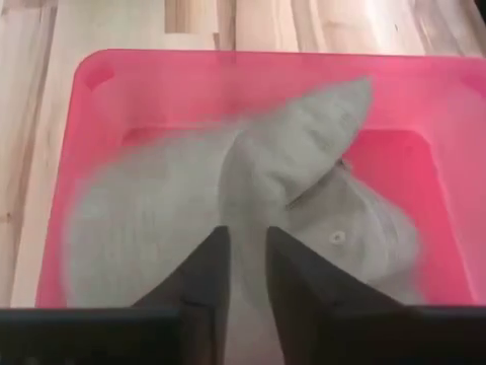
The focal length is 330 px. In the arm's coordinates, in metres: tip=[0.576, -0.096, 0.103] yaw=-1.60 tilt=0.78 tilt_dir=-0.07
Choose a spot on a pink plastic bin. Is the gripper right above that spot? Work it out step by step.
Pink plastic bin: pixel (109, 81)
Spot straight below the gripper: (229, 282)
Error right in the picture ~ -0.073 m
Error up in the picture ~ 0.106 m
Picture right, in the arm's axes = (cos(yaw), sin(yaw)) = (cos(-1.60), sin(-1.60)) = (-0.029, -1.000)
Picture up, in the arm's axes = (-sin(yaw), cos(yaw)) = (1.000, -0.029)
Move = error right * picture right + error up * picture up = -0.073 * (-0.029, -1.000) + 0.106 * (1.000, -0.029) = (0.108, 0.070) m
Goal = tip + move = (0.576, -0.096) + (0.108, 0.070) = (0.684, -0.026) m
Length of the move = sqrt(0.108**2 + 0.070**2) = 0.129 m
Lined up (within 0.02 m)? 0.129 >= 0.02, so no
